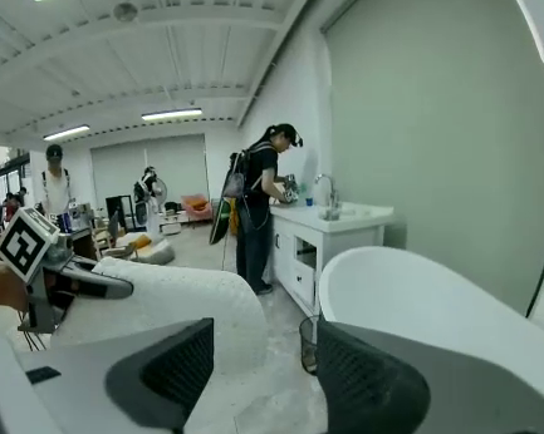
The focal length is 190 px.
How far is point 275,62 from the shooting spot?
92.92 inches

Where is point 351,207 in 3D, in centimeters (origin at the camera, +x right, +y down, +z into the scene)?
(56.3, -7.1, 129.8)

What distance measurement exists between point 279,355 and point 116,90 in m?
4.376

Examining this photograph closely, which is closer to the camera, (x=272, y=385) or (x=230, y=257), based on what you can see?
(x=272, y=385)

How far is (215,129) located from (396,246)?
4595mm

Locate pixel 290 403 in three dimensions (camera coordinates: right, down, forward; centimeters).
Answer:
(9.5, 88.6, 67.0)

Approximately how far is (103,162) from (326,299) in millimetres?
5624

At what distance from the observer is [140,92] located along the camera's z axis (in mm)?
2731

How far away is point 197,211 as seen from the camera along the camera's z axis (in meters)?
4.742

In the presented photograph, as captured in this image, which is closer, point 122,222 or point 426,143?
point 426,143

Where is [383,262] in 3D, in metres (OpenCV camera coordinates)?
(0.513, 0.205, 0.783)

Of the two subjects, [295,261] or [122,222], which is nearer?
[295,261]

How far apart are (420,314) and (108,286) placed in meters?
1.026

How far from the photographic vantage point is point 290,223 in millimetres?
1252

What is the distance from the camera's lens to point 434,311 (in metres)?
0.608

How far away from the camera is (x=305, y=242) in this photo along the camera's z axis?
1252 millimetres

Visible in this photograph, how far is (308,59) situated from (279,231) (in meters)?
1.725

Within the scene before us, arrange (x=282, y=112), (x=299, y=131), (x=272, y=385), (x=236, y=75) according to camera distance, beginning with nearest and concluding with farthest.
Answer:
(x=272, y=385), (x=299, y=131), (x=282, y=112), (x=236, y=75)

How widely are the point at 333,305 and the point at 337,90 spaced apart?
176.9 centimetres

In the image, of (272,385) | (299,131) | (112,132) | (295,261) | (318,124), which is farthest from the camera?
(112,132)

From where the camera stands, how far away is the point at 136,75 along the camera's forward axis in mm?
2221

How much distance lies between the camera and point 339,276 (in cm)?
67.5

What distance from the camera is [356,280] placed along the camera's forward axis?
71.6 cm
